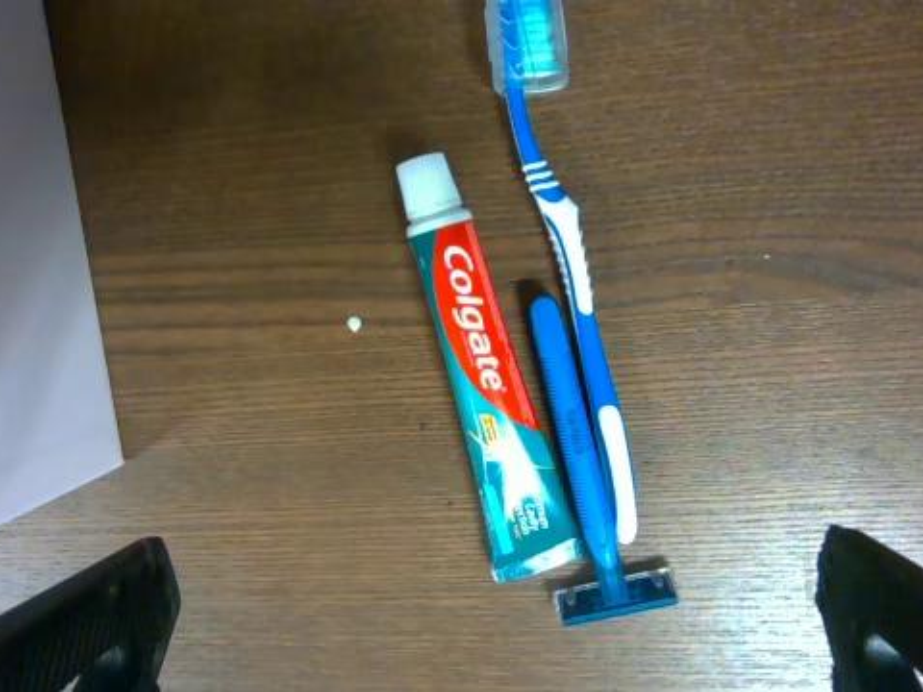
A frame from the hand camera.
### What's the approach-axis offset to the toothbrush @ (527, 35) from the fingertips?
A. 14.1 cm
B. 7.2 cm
A.

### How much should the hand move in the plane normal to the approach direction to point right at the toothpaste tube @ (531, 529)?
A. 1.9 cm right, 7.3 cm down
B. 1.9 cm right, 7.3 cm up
A.

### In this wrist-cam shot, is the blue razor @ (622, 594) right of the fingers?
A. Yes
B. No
A.

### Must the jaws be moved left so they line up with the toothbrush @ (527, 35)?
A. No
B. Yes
A.

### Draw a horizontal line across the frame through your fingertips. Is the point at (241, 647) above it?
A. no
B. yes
A.

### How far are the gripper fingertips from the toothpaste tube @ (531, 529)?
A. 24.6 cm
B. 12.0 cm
B.

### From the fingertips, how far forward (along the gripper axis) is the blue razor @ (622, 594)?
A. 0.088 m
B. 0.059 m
A.

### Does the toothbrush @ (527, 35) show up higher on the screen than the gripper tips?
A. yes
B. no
A.

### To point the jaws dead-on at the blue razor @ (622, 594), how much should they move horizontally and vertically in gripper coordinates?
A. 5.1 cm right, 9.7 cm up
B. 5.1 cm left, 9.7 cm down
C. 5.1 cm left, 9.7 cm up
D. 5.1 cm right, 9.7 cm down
D.

